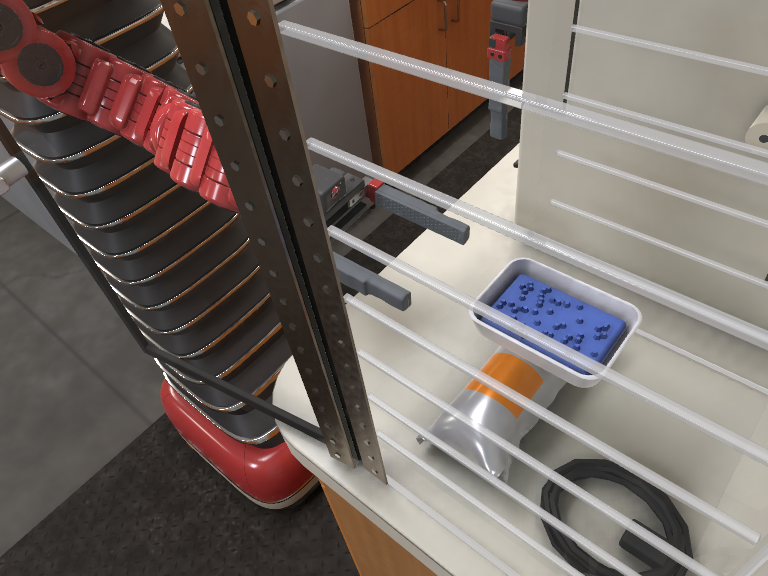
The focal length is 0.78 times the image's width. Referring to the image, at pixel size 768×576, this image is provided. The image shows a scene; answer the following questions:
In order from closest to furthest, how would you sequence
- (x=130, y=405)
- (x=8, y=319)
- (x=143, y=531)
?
(x=143, y=531) → (x=130, y=405) → (x=8, y=319)

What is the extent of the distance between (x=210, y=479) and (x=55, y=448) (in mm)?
532

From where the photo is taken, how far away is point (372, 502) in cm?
51.9

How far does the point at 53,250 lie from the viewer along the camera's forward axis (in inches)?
97.65

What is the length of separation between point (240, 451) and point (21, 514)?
2.442ft

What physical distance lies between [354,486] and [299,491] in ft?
3.644

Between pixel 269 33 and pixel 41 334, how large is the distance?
228.8 centimetres

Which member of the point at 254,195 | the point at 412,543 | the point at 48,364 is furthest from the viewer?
the point at 48,364

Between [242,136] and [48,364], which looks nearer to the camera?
[242,136]

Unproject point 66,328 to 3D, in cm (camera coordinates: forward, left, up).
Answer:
(217.4, 114.9, -14.7)

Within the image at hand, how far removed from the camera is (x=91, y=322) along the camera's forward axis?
2.181 meters

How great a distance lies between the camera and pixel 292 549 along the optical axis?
1.550 meters

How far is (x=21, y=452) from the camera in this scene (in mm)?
1842

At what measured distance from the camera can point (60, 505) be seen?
5.589ft

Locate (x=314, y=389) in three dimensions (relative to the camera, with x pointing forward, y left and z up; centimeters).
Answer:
(45.2, 5.2, -7.6)

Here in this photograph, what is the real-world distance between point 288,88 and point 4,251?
274.3 centimetres

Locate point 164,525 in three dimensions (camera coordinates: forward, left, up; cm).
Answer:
(163.1, 59.6, -64.4)

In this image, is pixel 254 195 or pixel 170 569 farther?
pixel 170 569

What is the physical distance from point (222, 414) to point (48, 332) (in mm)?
1069

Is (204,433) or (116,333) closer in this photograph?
(204,433)

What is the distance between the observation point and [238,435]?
4.836ft

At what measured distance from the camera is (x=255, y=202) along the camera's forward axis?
1.043 ft

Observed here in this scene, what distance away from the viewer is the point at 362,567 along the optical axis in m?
0.911
